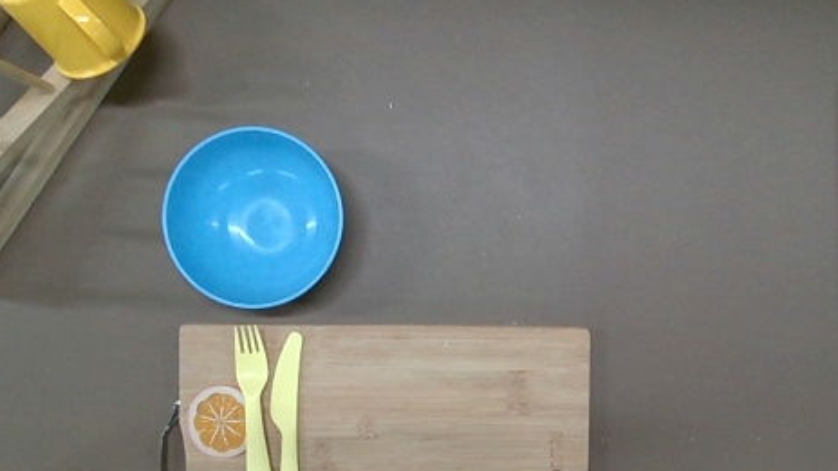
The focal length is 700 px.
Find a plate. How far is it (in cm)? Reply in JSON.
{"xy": [253, 210], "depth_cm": 55.6}
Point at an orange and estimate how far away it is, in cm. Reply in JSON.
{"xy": [214, 423], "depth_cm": 55.8}
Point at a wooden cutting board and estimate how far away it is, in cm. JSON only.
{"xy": [446, 432], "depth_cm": 56.1}
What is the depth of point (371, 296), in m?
0.57
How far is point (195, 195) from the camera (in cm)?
53.3
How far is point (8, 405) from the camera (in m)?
0.57
